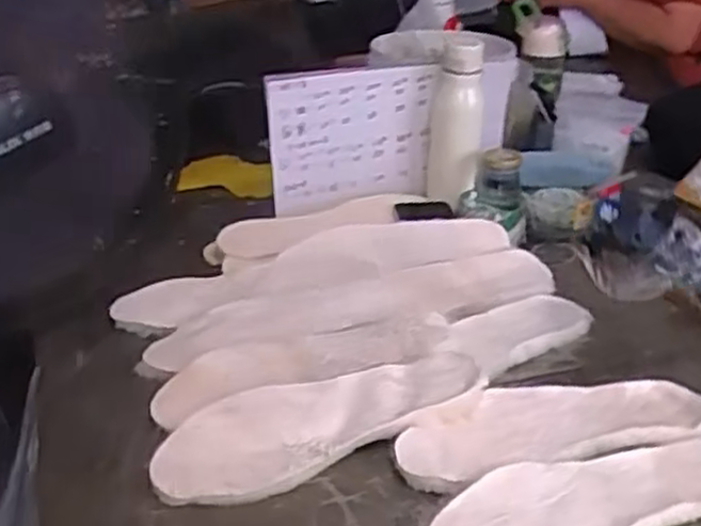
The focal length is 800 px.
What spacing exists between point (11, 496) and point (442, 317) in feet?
1.437

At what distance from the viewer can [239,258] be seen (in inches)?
36.43

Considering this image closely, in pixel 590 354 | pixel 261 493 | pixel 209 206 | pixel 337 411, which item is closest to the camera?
pixel 261 493

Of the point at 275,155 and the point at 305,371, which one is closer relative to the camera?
the point at 305,371

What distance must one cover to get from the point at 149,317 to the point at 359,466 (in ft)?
0.946

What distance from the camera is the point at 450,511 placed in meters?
0.580

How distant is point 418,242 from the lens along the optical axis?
3.024 feet

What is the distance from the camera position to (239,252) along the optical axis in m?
0.927

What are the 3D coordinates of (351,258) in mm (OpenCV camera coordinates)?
(1, -5, 882)

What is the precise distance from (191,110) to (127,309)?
50.1 centimetres

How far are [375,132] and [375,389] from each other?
1.383ft

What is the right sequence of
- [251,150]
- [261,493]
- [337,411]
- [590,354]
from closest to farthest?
1. [261,493]
2. [337,411]
3. [590,354]
4. [251,150]

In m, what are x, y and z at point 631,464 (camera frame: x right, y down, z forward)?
(0.219, 0.158, 0.625)

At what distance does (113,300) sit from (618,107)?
66.2cm

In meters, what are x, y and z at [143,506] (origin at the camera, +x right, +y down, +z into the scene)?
(-0.155, 0.183, 0.605)

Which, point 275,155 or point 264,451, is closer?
point 264,451

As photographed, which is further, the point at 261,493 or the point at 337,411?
the point at 337,411

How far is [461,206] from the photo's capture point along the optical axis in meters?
0.994

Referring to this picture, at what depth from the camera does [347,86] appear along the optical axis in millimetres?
963

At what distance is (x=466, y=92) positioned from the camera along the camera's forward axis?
96.1 centimetres

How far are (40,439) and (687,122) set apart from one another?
1.042m

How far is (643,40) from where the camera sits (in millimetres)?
1646

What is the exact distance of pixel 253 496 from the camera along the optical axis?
60.7cm
